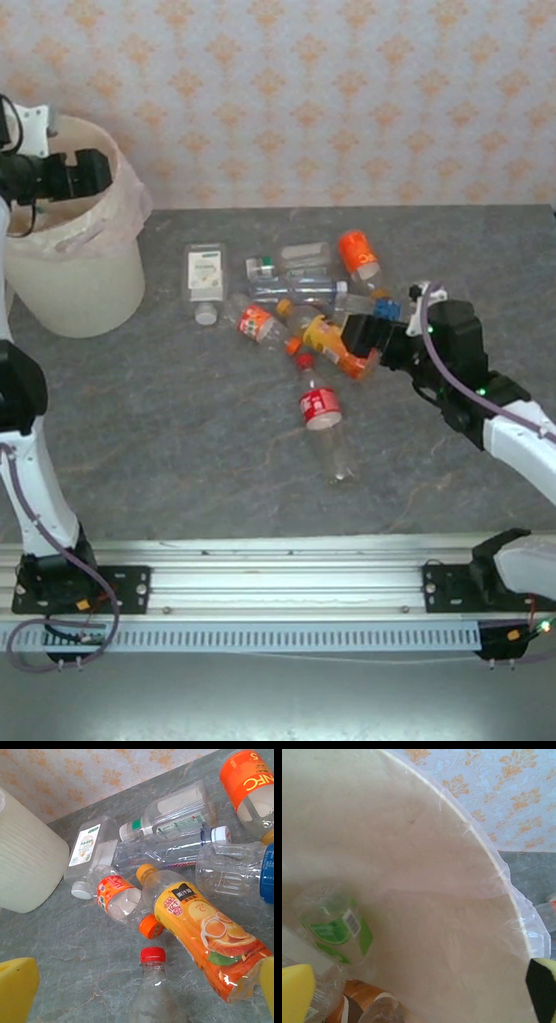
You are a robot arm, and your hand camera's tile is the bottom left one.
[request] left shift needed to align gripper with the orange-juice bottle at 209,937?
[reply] No
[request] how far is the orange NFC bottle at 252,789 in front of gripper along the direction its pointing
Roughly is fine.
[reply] 22 centimeters
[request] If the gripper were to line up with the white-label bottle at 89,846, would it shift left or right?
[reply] Left
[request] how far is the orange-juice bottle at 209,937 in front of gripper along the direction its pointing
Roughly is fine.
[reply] 10 centimeters
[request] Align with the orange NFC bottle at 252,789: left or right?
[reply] Right
